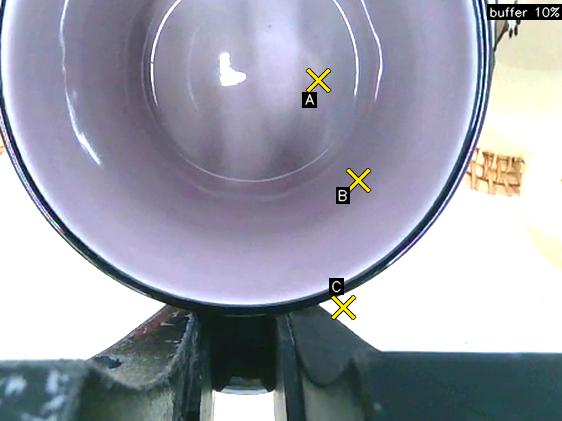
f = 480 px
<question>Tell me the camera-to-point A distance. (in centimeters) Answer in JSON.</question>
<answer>{"answer_cm": 12.6}</answer>
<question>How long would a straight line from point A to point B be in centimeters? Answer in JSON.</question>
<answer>{"answer_cm": 3.3}</answer>
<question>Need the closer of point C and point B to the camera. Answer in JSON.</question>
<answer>{"answer": "point B"}</answer>
